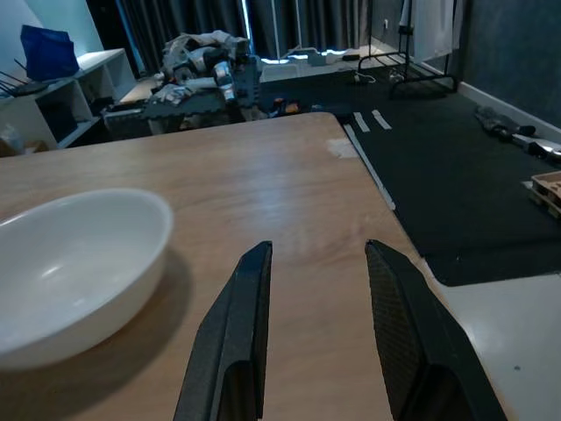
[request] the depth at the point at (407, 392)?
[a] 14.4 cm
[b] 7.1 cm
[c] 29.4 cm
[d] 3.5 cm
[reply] b
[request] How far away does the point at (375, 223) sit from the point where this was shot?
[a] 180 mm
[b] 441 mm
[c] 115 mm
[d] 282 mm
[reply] d
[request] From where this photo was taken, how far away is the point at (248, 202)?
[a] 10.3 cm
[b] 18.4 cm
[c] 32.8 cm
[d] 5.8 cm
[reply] c
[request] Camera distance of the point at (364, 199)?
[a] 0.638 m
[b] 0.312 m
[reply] b
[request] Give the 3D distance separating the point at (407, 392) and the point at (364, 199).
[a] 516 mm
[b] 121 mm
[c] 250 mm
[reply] c
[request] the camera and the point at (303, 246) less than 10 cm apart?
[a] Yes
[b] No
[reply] b
